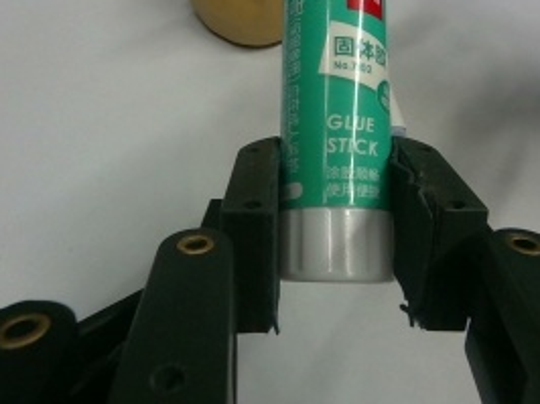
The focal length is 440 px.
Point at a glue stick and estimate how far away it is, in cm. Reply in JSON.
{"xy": [335, 122], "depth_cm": 8.1}
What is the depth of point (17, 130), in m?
0.19
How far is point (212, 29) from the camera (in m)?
0.26
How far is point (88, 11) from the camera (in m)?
0.26
